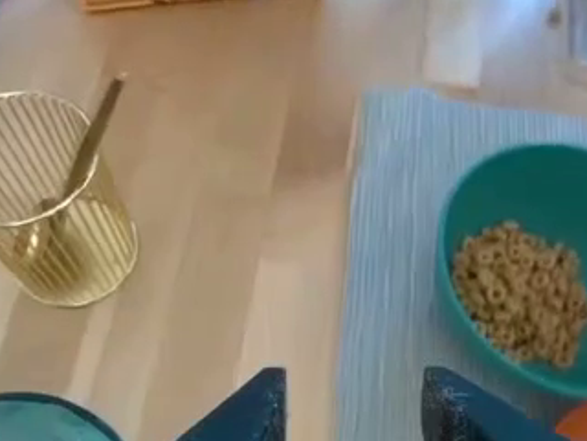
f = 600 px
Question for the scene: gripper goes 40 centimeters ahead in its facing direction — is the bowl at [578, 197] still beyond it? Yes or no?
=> no
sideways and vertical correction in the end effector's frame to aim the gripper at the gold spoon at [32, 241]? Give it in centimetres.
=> left by 14.4; down by 2.5
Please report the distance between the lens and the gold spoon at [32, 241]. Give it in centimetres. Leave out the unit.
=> 29.6
